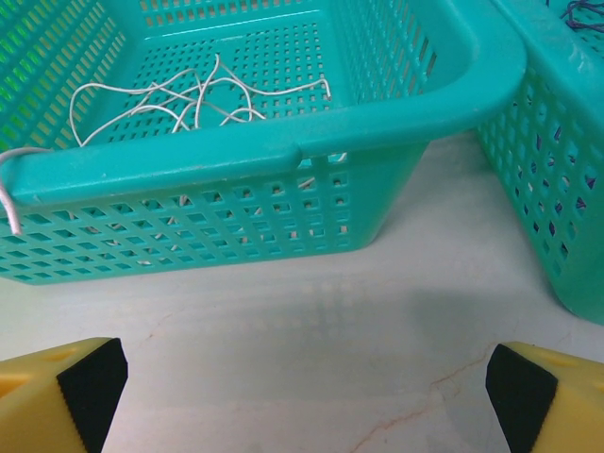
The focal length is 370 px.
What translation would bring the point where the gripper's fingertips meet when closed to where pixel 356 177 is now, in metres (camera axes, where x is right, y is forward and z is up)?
(0.016, 0.021, 0.049)

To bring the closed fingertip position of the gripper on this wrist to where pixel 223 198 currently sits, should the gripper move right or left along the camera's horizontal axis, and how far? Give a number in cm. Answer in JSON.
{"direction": "left", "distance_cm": 2.7}

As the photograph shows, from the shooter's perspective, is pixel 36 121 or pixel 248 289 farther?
pixel 36 121

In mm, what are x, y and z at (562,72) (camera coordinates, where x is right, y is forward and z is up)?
(62, 87, 37)

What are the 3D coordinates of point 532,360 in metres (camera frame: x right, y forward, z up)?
(0.050, 0.079, -0.029)

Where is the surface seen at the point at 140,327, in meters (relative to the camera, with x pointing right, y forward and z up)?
(-0.077, 0.177, -0.048)

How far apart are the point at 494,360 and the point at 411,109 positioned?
0.065 metres

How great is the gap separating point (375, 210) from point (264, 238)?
47 mm

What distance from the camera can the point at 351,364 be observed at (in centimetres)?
15.3

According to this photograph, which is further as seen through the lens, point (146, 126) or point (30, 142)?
point (146, 126)

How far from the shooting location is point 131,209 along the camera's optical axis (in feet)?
0.412

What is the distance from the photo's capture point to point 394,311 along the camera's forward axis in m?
0.164

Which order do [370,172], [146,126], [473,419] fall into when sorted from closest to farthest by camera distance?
[370,172] < [473,419] < [146,126]

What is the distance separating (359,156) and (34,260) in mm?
150

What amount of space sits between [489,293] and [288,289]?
91 millimetres

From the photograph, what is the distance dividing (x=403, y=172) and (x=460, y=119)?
34mm

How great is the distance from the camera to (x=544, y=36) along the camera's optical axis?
0.096 m

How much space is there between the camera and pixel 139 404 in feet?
0.508

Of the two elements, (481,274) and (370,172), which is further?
(481,274)

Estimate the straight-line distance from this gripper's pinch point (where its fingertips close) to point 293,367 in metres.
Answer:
0.067

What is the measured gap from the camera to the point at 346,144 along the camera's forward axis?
86 mm

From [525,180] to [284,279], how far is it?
0.378 feet

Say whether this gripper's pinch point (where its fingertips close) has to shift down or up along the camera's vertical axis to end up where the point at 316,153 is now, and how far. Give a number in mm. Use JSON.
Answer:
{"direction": "up", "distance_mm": 51}

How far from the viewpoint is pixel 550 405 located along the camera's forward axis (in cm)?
7.2

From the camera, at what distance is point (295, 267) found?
0.607 feet

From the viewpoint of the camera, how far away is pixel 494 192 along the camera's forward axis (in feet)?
0.643

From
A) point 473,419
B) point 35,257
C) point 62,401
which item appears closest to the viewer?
point 62,401
